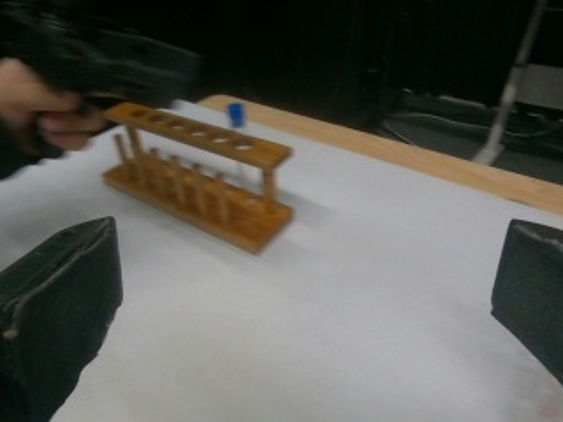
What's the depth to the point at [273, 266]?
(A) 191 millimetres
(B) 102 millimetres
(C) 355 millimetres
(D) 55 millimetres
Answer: (C)
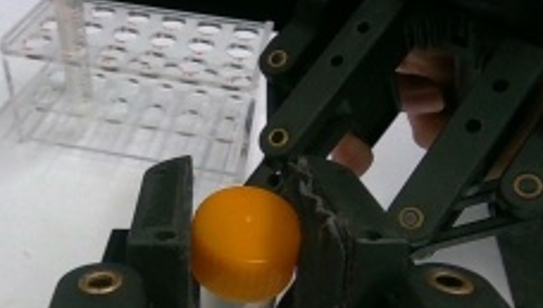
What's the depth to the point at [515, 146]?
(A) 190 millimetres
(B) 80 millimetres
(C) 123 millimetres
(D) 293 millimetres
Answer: (C)
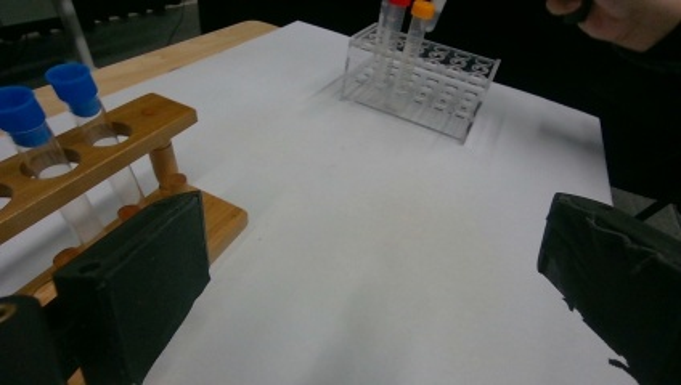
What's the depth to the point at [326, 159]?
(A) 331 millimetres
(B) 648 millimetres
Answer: (A)
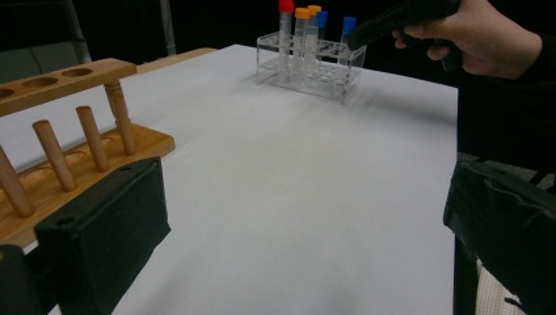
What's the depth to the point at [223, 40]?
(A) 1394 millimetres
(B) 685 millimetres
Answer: (A)
